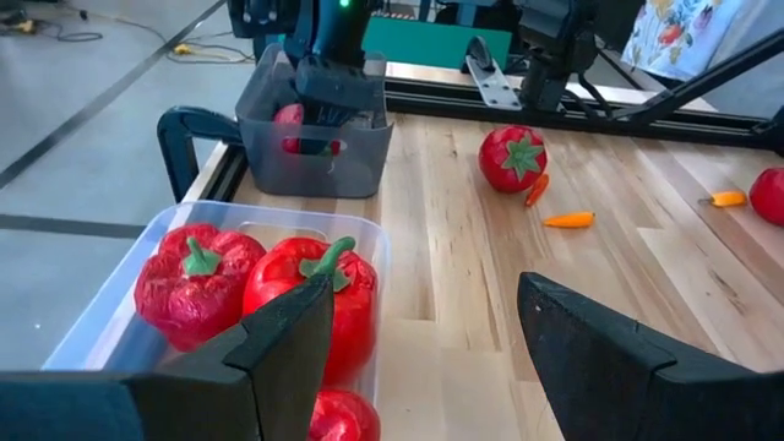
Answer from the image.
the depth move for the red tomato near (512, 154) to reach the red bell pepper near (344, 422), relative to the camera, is closer
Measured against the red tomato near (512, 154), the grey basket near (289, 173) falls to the left in the image.
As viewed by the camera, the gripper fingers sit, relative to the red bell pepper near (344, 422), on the right.
